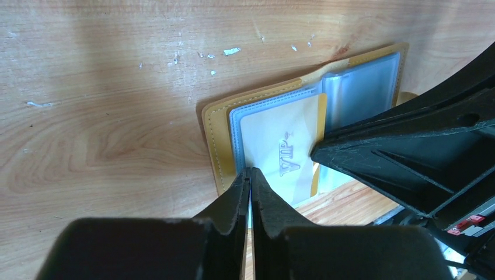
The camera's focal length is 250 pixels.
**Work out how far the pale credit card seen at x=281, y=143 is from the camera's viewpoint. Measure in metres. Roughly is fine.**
0.15 m.

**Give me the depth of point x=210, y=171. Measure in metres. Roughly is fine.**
0.14 m.

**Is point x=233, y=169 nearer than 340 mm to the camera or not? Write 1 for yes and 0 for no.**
1

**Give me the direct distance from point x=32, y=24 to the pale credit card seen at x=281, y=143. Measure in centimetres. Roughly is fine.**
12 cm.

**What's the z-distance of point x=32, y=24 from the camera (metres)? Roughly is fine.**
0.08 m.

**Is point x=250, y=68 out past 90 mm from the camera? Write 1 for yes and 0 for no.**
1

